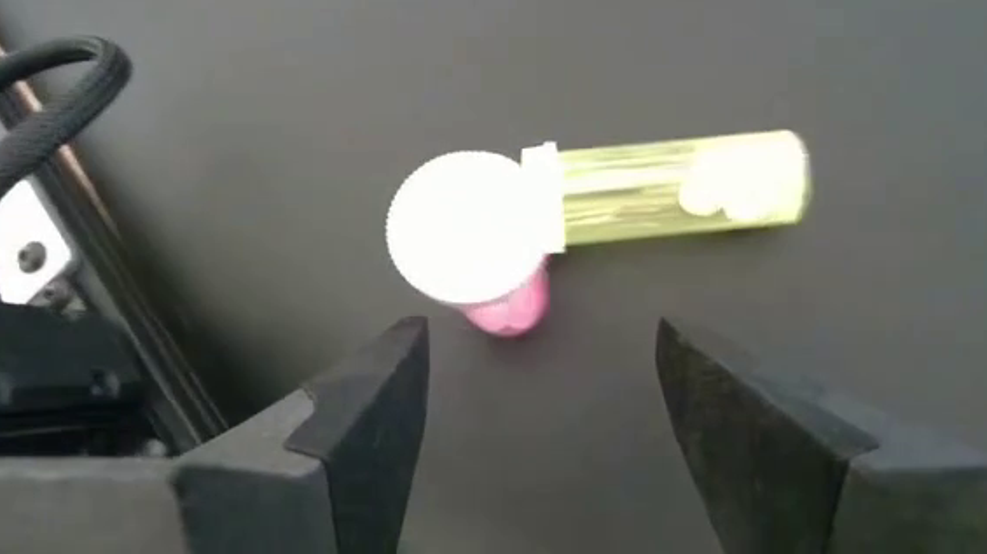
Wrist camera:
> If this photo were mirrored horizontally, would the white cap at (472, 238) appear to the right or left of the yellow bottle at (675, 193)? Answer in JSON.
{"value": "right"}
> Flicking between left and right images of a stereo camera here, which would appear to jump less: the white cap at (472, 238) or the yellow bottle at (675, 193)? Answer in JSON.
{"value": "the yellow bottle"}
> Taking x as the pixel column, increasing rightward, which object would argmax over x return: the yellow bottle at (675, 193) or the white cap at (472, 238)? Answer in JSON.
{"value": "the yellow bottle"}
